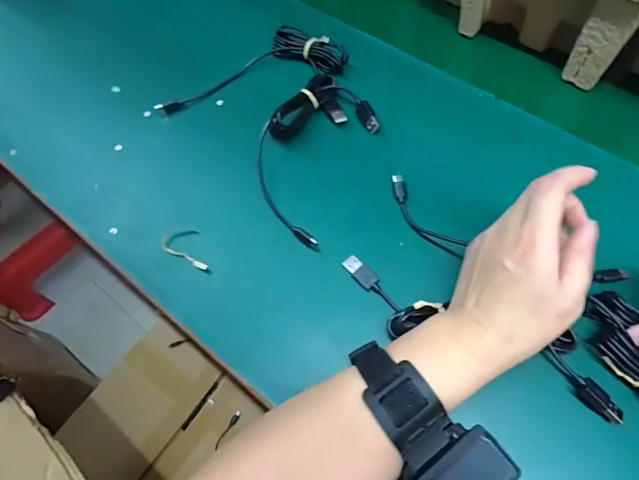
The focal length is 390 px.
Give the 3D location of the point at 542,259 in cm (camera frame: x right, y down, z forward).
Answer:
(12.7, 1.1, 21.3)

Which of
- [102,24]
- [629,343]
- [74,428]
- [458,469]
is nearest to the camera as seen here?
[458,469]

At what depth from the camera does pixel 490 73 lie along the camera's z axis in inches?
17.72

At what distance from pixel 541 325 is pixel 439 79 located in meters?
0.268

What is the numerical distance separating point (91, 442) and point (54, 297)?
598 mm

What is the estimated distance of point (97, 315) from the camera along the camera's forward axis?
126.6 centimetres

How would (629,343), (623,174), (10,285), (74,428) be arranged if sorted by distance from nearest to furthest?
1. (629,343)
2. (623,174)
3. (74,428)
4. (10,285)

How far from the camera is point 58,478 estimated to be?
35.5cm

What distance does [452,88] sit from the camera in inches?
14.86

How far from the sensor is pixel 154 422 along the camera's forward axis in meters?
0.776

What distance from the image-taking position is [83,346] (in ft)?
4.212

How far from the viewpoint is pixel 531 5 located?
15.10 inches

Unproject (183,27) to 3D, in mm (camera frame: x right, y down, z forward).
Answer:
(-176, -281, 543)

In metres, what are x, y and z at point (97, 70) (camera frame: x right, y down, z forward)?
(-0.263, -0.203, 0.505)

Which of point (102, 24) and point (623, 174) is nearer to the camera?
point (623, 174)

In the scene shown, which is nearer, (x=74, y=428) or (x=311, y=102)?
(x=311, y=102)

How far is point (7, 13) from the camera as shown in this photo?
49.8cm

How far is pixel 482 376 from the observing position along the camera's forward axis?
219 mm

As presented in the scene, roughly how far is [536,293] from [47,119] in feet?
1.647

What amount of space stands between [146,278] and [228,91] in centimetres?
21.2

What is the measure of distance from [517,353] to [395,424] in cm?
8.0

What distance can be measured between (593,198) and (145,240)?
0.403m

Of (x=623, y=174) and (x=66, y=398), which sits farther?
(x=66, y=398)
